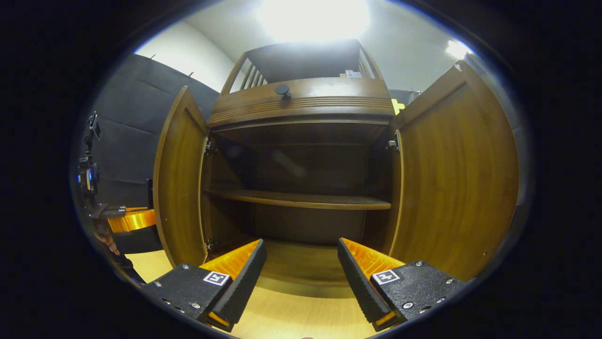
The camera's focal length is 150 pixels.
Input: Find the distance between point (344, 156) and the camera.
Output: That's 602 mm.
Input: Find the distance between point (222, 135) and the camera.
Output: That's 401 mm.
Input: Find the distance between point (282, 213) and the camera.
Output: That's 644 mm.
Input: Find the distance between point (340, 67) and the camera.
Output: That's 556 mm.
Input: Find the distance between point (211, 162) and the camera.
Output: That's 381 mm.
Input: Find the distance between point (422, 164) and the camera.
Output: That's 187 mm.
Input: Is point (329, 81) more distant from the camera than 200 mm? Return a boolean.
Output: true
